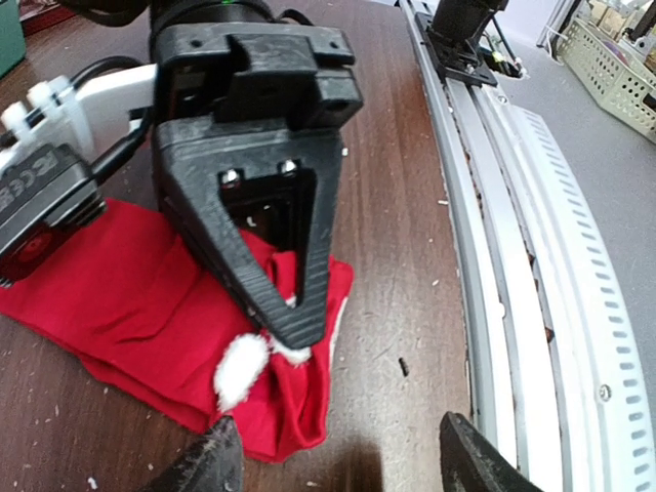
### How long would a straight line from the point at (421, 158) to the point at (65, 215) be? I need it in centimeters. Format: JSON
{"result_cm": 20.5}

### What distance is the point at (499, 251) from the camera at? I need it in centimeters. Format: JSON
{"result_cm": 19.0}

### How far away does the point at (65, 215) sit from the point where this was shot? I need it in centimeters. Format: JSON
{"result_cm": 8.6}

### What's the camera's distance to the point at (321, 79)? I need it in centimeters. Format: JSON
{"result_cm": 10.0}

